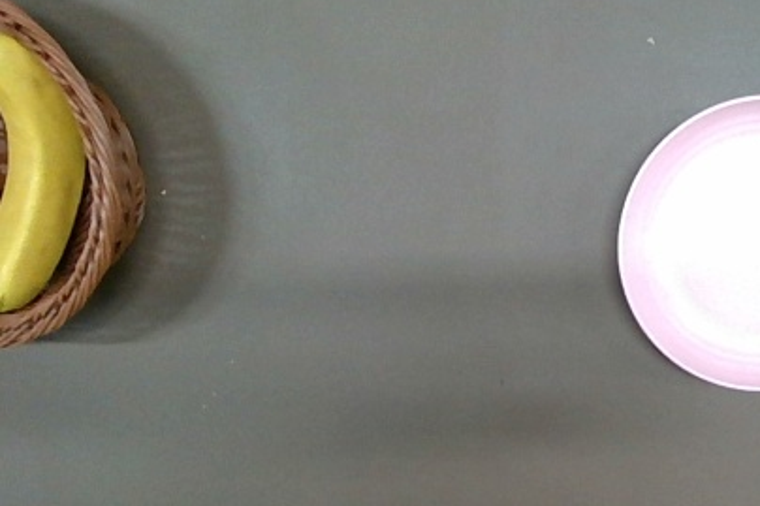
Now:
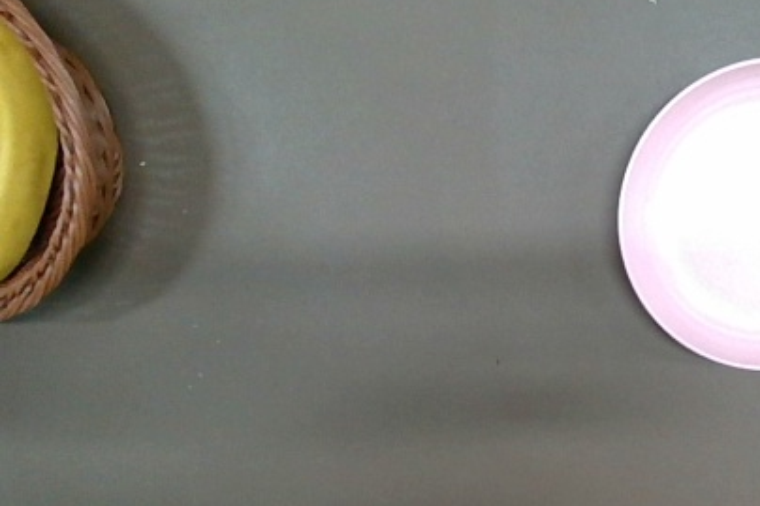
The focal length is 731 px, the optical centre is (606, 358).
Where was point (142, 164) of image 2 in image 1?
[163, 193]
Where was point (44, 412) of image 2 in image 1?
[63, 430]
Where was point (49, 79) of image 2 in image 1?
[81, 114]
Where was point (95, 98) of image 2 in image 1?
[121, 131]
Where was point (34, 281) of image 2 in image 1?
[60, 303]
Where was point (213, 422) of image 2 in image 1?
[226, 439]
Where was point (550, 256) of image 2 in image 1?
[552, 281]
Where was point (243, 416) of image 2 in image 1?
[256, 434]
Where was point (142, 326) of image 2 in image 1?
[159, 347]
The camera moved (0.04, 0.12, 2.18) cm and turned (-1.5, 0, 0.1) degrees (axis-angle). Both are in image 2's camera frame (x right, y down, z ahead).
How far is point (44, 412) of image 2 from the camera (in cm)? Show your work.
Same point in image 1: (63, 430)
Lens distortion: too large to triangulate
Estimated depth ≈ 57.1 cm
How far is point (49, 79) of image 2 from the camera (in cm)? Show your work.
Same point in image 1: (81, 114)
Lens distortion: small
With the camera's turn undone = (81, 114) rotated by (1.5, 0, -0.1) degrees = (76, 93)
Parallax in x = 76 − 49 = 27 px
Pixels from centre = 76 − 606 = -530 px
Depth = (focal length × move right − pixels from centre × move ahead) ÷ parallax = (731 × 0.04 − (-530) × 2.18) ÷ 27 = (29.24 − (-1155.4)) ÷ 27 = 1184.64 ÷ 27 = 43.9 cm
